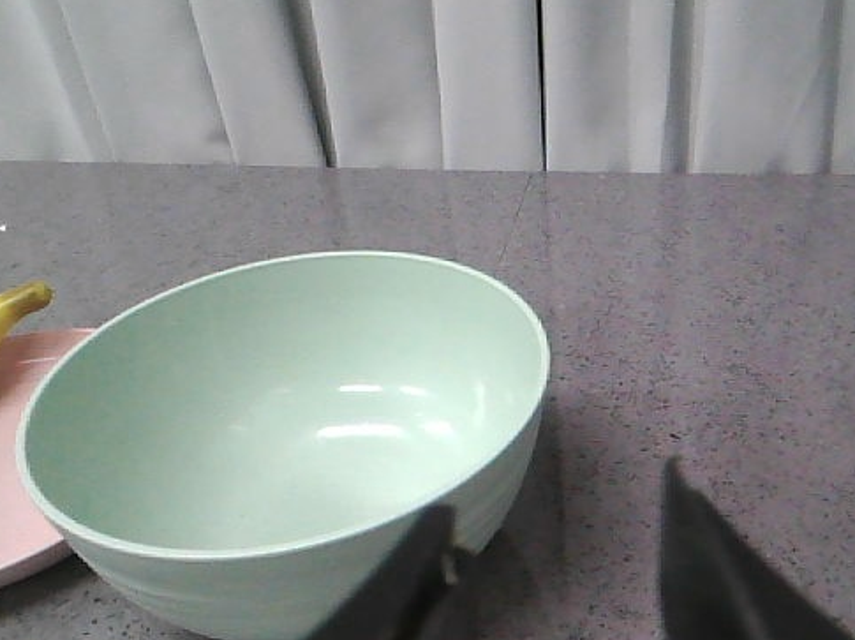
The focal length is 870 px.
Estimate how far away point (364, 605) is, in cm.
8.6
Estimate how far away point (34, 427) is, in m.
0.320
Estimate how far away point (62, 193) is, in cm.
75.6
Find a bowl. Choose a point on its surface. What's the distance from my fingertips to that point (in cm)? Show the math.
Where the fingertips would meet: at (568, 563), depth ≈ 11.7 cm
Bowl: at (247, 434), depth ≈ 41.6 cm
Forward = object depth - fingertip depth = 41.6 - 11.7 = 29.9 cm
Right of the fingertips ≈ -14.6 cm
Down from the fingertips ≈ 2.0 cm
Straight-line distance = sqrt(forward^2 + right^2 + down^2) = sqrt(29.9^2 + (-14.6)^2 + 2.0^2) = 33.3 cm
